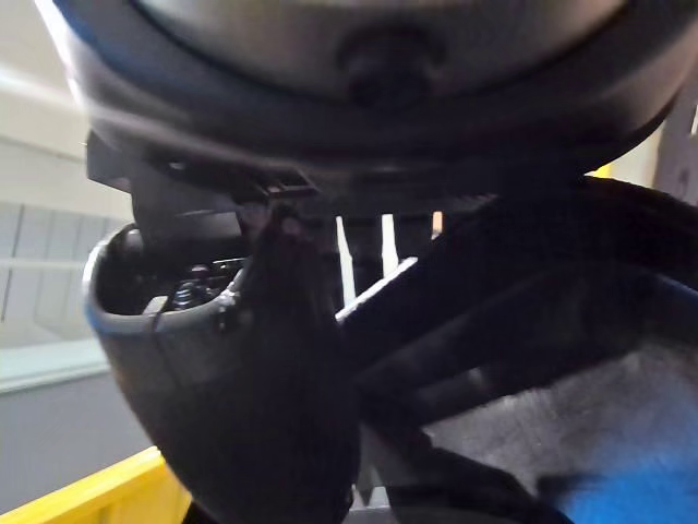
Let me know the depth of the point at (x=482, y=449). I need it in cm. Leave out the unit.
10.5

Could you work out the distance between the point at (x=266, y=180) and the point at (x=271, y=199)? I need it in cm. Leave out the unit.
0.6

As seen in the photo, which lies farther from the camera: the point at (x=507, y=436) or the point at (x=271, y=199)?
point at (x=507, y=436)

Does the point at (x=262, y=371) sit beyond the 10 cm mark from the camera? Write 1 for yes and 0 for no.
0

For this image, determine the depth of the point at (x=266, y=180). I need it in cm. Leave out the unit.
7.4

